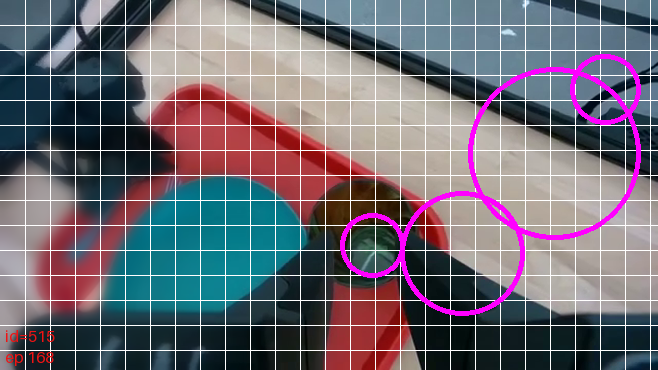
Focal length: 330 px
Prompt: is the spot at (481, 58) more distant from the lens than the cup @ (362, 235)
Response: Yep

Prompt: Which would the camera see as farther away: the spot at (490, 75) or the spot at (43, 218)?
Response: The spot at (490, 75)

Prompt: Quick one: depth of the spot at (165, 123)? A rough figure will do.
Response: 50 cm

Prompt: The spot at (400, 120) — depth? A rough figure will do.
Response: 43 cm

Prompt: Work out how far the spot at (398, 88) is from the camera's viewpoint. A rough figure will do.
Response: 44 cm

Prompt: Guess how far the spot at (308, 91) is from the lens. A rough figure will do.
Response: 47 cm

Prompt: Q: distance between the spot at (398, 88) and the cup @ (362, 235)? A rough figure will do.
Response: 21 cm

